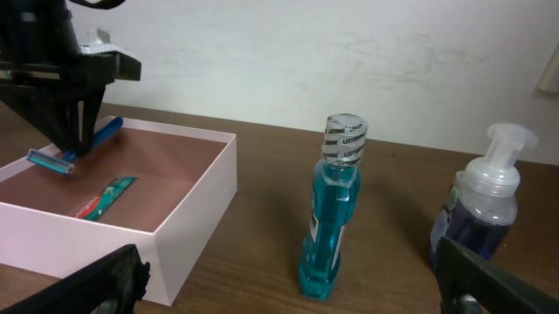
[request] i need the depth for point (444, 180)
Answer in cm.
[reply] About 48.4 cm.
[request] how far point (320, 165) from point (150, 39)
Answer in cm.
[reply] About 55.8 cm.
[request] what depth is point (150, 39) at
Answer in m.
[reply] About 0.612 m.
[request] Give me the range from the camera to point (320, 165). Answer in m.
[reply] About 0.227 m.
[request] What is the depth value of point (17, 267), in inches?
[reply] About 11.1 in.
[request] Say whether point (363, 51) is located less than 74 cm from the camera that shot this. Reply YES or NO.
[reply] YES.
